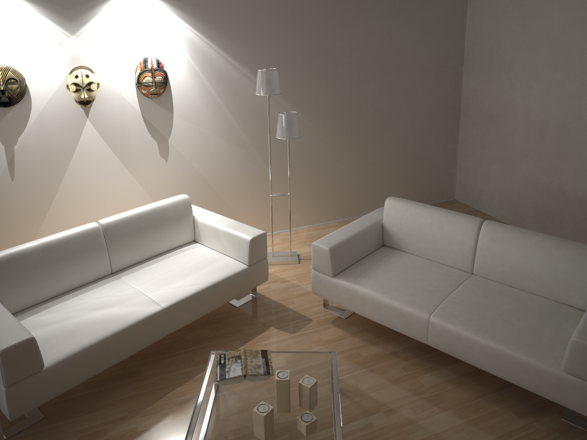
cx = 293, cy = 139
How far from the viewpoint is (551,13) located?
4366mm

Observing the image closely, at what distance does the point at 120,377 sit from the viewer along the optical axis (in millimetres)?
2976

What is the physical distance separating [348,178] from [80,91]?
266 cm

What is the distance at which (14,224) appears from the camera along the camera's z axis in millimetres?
3993

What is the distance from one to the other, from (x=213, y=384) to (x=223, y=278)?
86 centimetres

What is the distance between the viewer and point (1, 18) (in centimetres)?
366

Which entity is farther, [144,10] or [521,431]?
[144,10]

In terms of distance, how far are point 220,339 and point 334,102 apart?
248 centimetres

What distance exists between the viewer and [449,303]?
2977 millimetres

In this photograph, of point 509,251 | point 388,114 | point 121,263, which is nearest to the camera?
point 509,251

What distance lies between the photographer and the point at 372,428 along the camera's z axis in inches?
101

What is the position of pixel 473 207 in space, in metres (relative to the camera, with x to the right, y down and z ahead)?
(1.98, 0.75, 5.52)

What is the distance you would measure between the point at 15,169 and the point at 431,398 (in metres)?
3.36

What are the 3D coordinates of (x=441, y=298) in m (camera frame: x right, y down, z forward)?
(0.89, 0.96, 3.03)

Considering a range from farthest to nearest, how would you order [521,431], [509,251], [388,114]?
[388,114]
[509,251]
[521,431]

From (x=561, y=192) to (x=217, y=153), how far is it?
10.1 feet

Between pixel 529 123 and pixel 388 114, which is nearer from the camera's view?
pixel 529 123

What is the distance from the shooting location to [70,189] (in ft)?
13.5

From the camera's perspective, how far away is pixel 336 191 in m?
5.12

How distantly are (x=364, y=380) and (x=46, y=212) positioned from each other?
9.16ft

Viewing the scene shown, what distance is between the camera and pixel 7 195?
3927 millimetres

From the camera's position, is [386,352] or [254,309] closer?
[386,352]

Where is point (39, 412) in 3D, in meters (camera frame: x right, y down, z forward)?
(-1.37, 1.47, 2.71)
